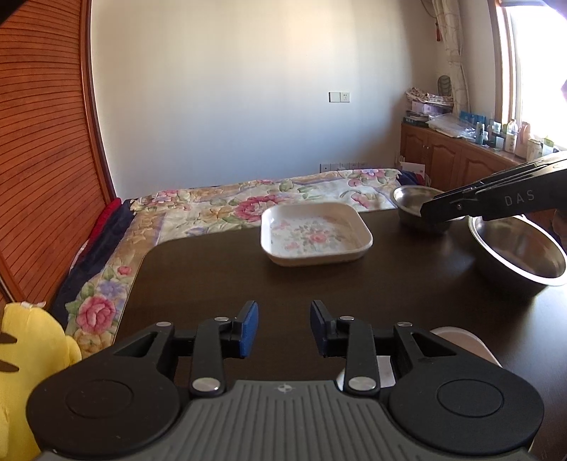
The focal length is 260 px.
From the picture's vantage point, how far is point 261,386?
0.200 ft

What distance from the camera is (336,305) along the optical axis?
256mm

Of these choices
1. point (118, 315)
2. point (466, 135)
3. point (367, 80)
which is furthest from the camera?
point (367, 80)

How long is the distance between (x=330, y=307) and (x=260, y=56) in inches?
72.41

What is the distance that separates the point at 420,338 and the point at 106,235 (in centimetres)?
99.1

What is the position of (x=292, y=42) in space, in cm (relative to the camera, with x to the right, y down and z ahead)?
(3.6, -143.2, 143.1)

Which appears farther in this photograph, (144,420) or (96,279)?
(96,279)

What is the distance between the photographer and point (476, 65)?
116.8cm

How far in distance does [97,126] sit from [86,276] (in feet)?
2.123

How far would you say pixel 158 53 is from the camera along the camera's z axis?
128.8 centimetres

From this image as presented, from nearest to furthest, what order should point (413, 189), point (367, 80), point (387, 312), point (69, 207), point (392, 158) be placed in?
point (387, 312)
point (413, 189)
point (69, 207)
point (367, 80)
point (392, 158)

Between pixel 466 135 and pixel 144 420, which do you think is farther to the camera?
pixel 466 135

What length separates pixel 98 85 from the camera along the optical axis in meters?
1.271

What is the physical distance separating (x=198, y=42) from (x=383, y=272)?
189.3cm

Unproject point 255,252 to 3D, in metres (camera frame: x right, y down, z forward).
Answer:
(-0.041, 0.004, 0.342)

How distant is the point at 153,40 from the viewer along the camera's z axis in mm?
1222

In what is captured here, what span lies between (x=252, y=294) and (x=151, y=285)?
130 mm

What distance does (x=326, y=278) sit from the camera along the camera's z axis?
291mm

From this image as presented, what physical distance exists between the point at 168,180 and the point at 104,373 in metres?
2.009

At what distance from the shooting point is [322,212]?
15.94 inches

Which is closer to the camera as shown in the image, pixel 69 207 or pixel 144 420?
pixel 144 420

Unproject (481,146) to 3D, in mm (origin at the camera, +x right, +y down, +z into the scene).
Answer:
(1133, -600, 1160)

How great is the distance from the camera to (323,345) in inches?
3.89
